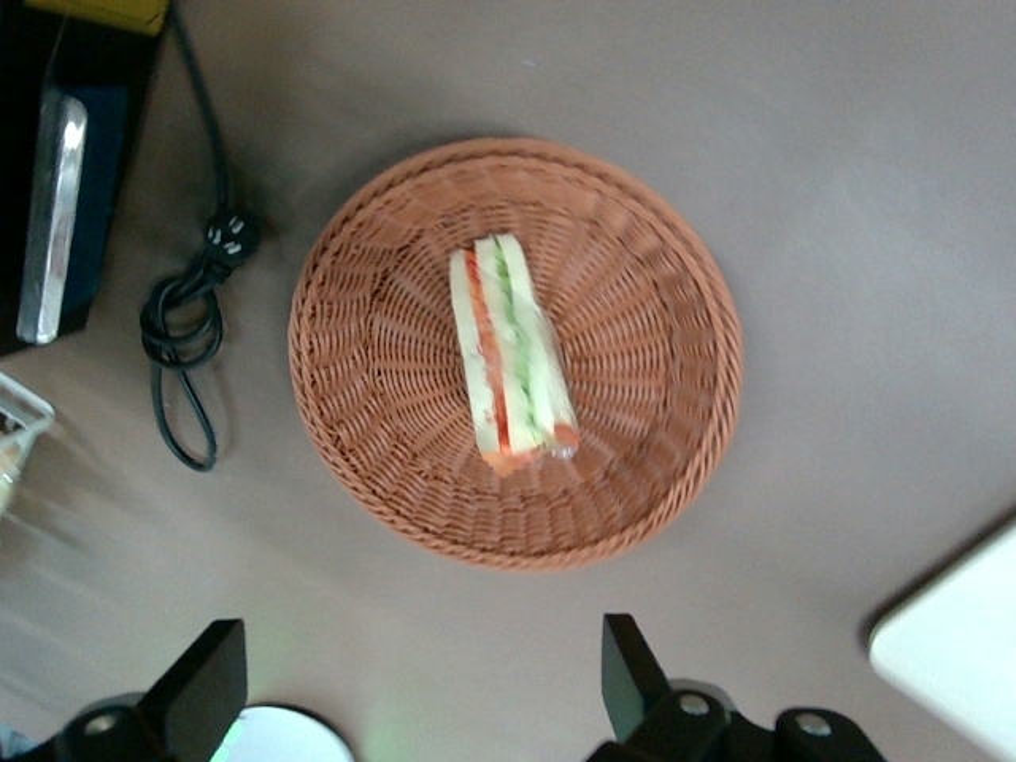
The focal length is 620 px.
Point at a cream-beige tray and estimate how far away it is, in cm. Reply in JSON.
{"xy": [961, 645], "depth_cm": 48.1}
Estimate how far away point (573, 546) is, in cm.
43.8
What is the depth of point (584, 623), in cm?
52.7
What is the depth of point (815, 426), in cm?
43.6
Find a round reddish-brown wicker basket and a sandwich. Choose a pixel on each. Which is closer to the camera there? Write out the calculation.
Round reddish-brown wicker basket: at (635, 318), depth ≈ 41.2 cm
Sandwich: at (511, 373), depth ≈ 34.7 cm
Compare the depths: 34.7 < 41.2
Closer: sandwich
